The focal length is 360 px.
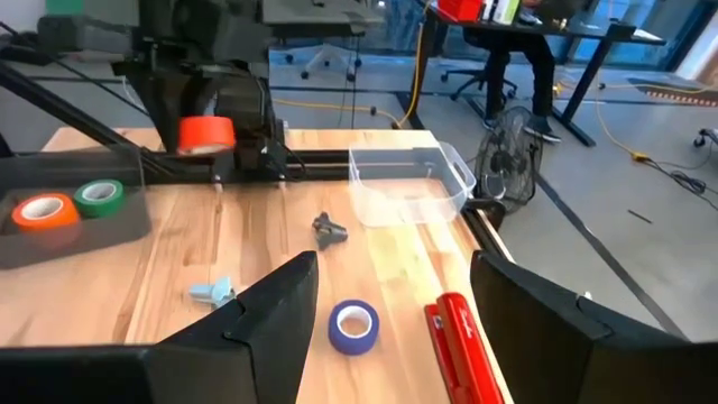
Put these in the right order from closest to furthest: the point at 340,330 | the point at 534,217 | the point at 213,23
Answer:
the point at 213,23, the point at 340,330, the point at 534,217

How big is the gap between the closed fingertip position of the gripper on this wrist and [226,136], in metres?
0.272

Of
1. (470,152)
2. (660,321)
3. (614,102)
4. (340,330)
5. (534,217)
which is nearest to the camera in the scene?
(340,330)

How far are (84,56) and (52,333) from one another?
338 millimetres

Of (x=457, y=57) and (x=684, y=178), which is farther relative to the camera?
(x=457, y=57)

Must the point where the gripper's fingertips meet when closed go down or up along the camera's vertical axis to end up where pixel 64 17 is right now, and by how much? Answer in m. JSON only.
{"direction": "up", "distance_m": 0.135}

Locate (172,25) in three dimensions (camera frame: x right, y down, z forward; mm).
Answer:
(-153, -141, 283)

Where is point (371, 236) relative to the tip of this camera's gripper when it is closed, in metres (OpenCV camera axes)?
(0.000, 0.035, 0.476)

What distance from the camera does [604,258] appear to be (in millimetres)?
1898

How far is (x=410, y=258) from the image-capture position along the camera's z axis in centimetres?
55.7

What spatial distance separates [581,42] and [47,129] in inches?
201.45

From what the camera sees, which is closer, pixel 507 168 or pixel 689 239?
pixel 507 168

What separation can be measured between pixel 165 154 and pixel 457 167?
0.524m

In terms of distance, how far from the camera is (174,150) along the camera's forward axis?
326 millimetres

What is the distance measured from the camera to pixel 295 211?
0.606 meters

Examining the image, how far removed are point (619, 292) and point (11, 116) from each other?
354.8 cm

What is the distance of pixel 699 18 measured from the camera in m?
4.133

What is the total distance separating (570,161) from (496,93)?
2.437ft

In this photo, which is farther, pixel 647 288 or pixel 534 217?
pixel 534 217

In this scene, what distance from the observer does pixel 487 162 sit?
176.8 centimetres

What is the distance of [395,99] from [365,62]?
80.6 cm

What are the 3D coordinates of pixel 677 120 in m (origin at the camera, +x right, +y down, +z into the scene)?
(3.059, -0.808, 3.513)

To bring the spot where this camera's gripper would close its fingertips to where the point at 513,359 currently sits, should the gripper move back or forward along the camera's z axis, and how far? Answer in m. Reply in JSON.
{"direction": "back", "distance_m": 0.027}

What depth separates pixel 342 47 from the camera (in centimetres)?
342.9

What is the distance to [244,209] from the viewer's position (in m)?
0.595

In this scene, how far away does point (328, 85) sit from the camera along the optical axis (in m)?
3.093

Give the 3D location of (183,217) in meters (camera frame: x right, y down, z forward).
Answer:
(-0.284, 0.022, 0.562)
